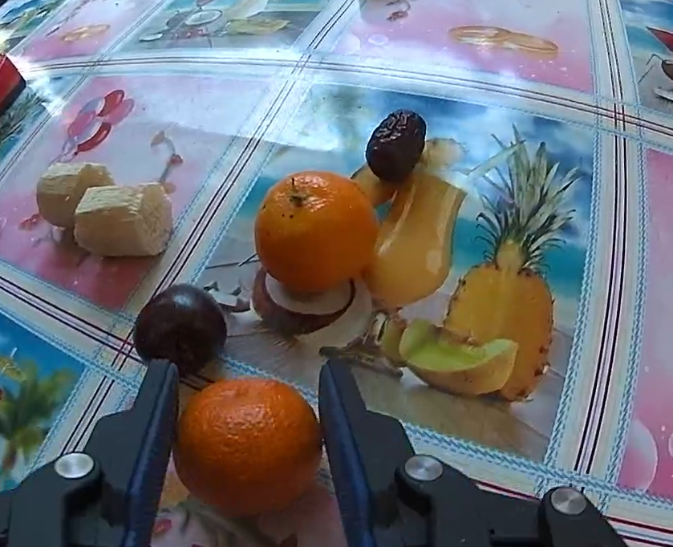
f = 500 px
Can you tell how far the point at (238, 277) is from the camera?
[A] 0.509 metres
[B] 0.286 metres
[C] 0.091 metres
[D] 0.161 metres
[D] 0.161 metres
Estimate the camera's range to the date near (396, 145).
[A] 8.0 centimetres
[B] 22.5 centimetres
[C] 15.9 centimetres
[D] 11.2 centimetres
[C] 15.9 centimetres
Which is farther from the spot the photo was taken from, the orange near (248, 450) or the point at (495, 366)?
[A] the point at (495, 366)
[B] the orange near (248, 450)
[A] the point at (495, 366)
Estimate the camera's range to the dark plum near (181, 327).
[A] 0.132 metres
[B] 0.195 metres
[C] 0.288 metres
[A] 0.132 metres
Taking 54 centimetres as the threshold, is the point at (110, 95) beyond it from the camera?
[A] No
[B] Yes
[A] No
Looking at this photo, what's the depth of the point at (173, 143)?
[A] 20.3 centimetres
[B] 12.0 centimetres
[A] 20.3 centimetres
